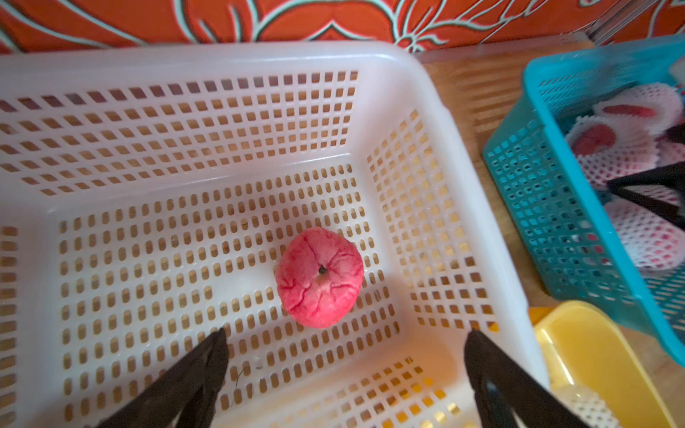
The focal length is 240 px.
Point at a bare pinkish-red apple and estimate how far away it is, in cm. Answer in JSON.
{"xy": [319, 274], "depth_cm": 16.4}
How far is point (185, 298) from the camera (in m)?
0.20
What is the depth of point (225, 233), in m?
0.22
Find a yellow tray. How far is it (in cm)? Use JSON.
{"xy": [588, 354], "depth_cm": 23.6}
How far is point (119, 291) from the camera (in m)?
0.19
